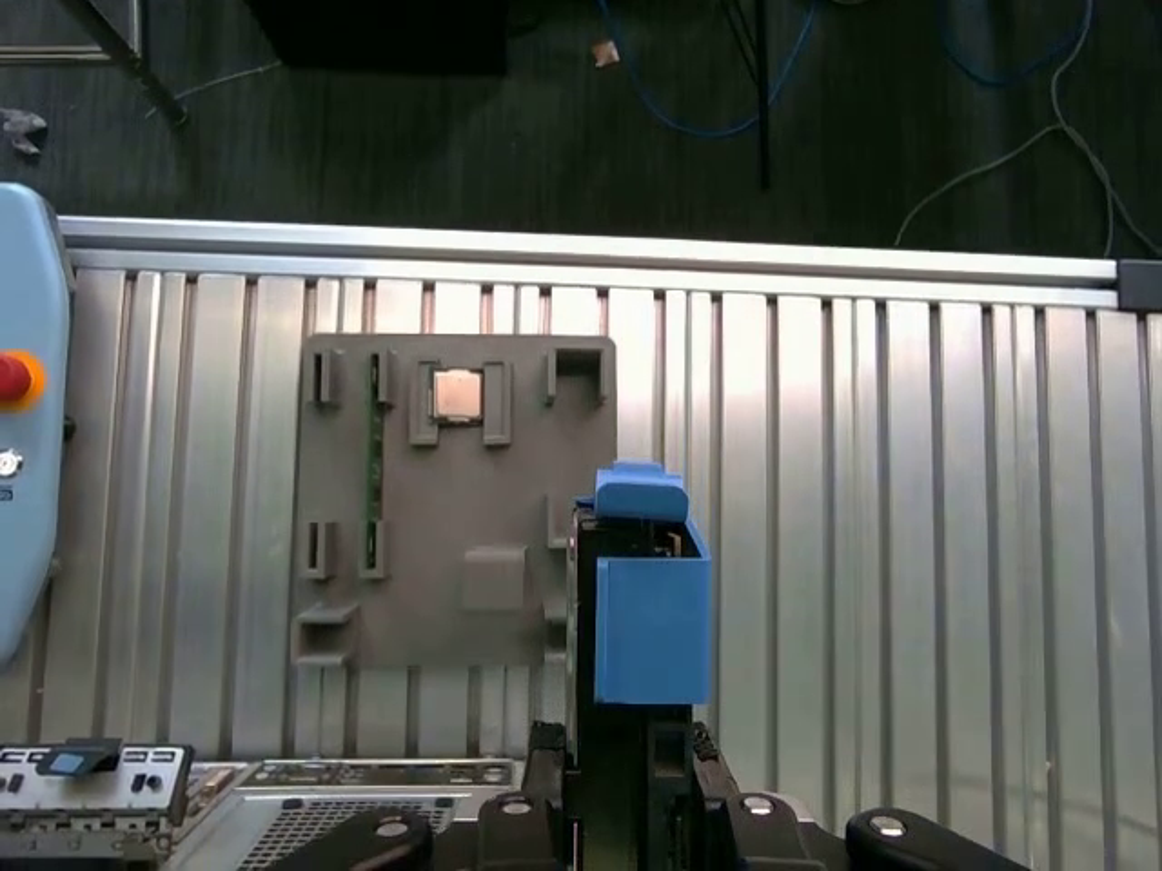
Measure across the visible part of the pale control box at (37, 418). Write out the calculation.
Real size: about 24.9 cm
Edge pixels: (37, 193), (37, 601)
Size in pixels = 601 - 193 = 408 px
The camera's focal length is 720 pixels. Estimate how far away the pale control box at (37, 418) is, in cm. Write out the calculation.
Depth = focal length * real size / size in pixels = 720 * 24.9 / 408 = 43.9 cm
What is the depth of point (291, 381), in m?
0.472
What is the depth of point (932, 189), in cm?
136.9
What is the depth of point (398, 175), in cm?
130.2
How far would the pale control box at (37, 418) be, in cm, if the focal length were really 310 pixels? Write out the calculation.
Depth = focal length * real size / size in pixels = 310 * 24.9 / 408 = 18.9 cm
